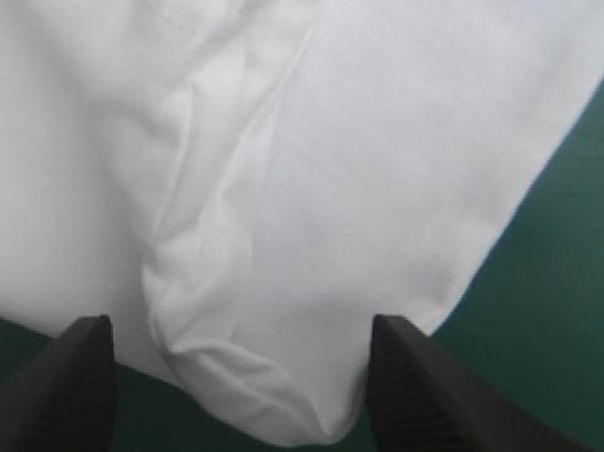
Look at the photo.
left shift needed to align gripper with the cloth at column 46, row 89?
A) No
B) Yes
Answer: B
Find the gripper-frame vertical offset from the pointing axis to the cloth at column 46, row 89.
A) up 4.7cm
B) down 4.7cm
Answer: A
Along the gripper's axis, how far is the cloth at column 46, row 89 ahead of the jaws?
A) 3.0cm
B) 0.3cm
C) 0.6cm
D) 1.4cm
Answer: A
